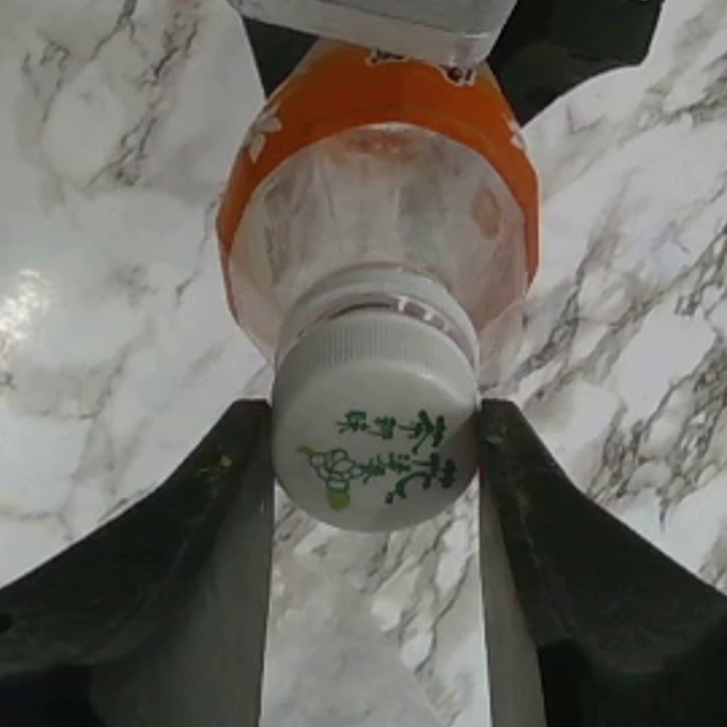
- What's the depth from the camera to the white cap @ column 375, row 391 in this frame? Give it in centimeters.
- ~13.7 centimeters
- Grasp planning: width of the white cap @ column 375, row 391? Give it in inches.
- ~1.0 inches
